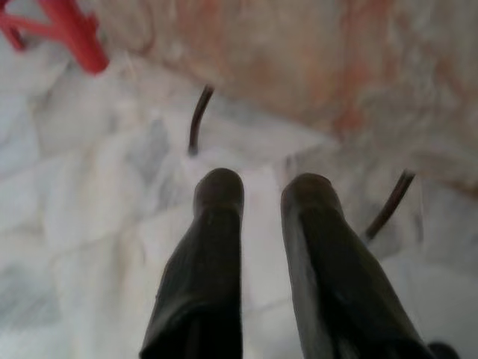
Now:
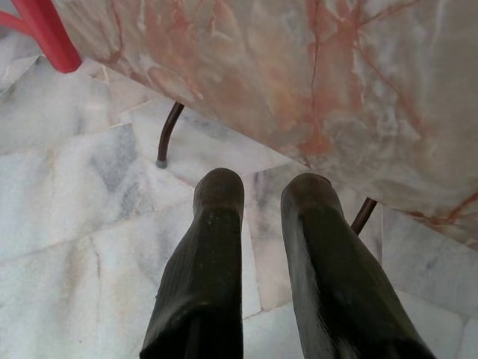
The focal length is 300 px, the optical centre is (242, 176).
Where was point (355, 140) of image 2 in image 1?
[391, 111]
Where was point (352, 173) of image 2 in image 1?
[389, 146]
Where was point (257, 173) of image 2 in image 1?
[288, 157]
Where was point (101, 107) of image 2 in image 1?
[131, 105]
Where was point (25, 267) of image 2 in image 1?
[77, 259]
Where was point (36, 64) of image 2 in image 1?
[67, 69]
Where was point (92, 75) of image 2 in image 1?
[121, 74]
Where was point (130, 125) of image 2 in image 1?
[160, 120]
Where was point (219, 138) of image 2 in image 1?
[248, 125]
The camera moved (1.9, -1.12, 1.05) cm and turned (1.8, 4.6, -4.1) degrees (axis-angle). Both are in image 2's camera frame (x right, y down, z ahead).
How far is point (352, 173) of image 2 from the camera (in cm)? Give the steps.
Same point in image 1: (389, 146)
Lens distortion: small
Without the rotation = (389, 146) rotated by (-1.8, -4.6, 4.1) degrees = (361, 166)
Shift in x = 361 − 352 = 9 px, too small to triangulate
Depth by eye ≈ 46.3 cm
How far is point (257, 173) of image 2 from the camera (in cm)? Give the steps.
Same point in image 1: (288, 157)
Lens distortion: small
Without the rotation = (288, 157) rotated by (-1.8, -4.6, 4.1) degrees = (264, 169)
Shift in x = 264 − 257 = 7 px, too small to triangulate
Depth by eye ≈ 75.3 cm
